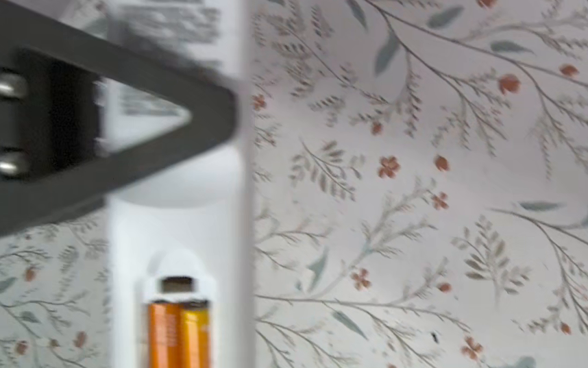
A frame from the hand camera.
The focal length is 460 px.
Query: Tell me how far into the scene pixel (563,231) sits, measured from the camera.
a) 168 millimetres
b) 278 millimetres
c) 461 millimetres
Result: b)
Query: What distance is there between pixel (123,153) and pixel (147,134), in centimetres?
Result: 1.2 centimetres
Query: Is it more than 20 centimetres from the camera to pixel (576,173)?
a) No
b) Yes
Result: b)
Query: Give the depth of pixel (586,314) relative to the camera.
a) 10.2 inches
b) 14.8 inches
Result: a)
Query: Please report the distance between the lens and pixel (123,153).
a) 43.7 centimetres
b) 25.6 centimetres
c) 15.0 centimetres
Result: c)
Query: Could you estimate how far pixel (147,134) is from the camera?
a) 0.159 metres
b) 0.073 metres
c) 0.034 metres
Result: a)
